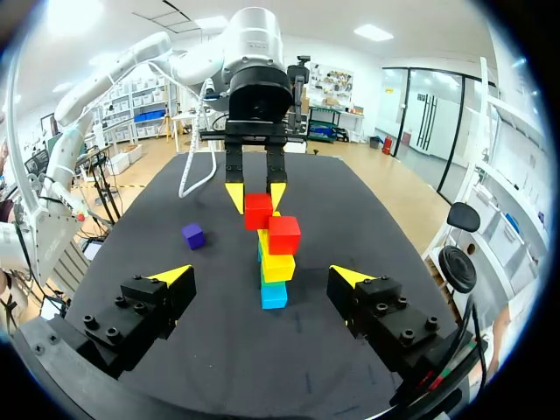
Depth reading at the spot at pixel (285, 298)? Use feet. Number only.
0.7

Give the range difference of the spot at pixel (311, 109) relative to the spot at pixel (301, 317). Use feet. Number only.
11.3

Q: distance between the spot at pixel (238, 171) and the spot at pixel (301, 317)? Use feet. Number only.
0.7

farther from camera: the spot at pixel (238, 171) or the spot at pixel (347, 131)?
spot at pixel (347, 131)

